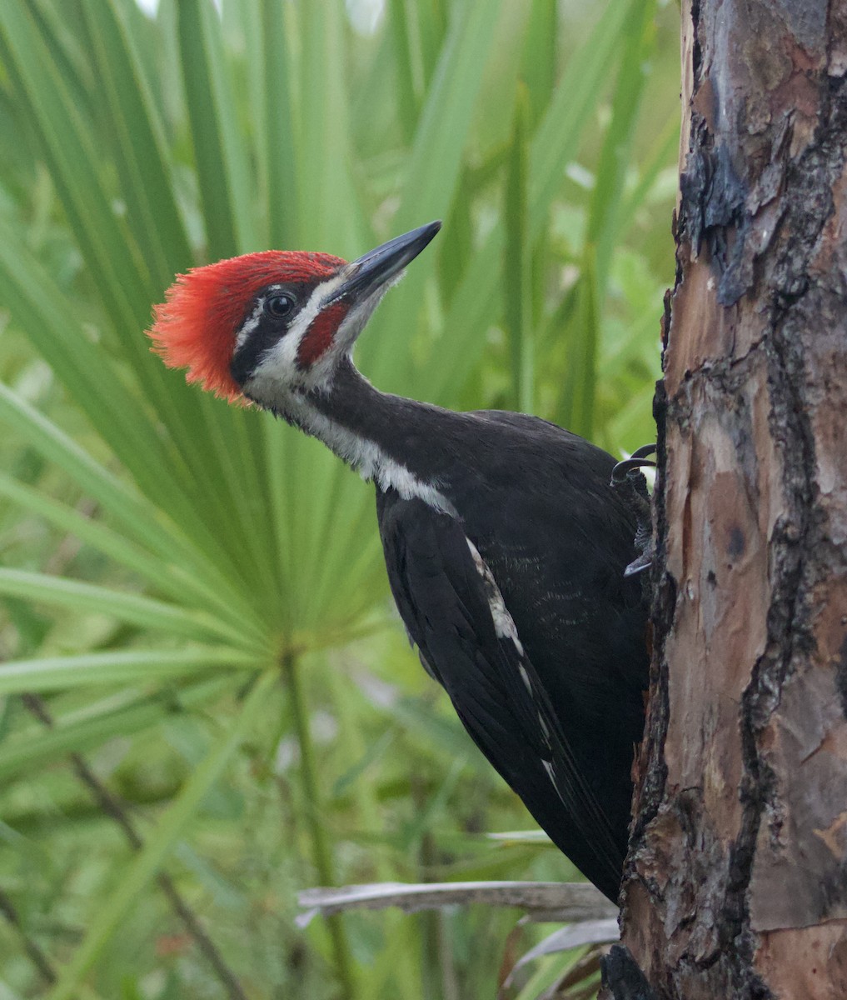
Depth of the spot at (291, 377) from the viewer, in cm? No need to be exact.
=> I'd say 70 centimetres.
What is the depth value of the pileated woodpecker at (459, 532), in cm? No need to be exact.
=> Maybe 65 centimetres.
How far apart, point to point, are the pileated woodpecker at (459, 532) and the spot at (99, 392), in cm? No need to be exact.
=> It comes to 17 centimetres.
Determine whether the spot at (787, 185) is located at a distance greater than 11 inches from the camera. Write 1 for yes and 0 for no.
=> 1
